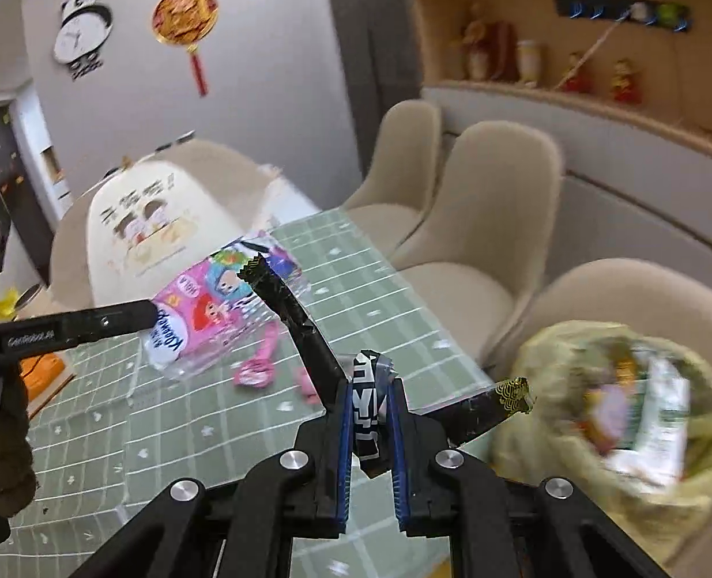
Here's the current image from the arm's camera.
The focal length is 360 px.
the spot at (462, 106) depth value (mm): 1118
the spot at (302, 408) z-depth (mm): 380
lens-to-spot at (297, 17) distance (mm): 1625
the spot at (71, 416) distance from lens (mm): 404
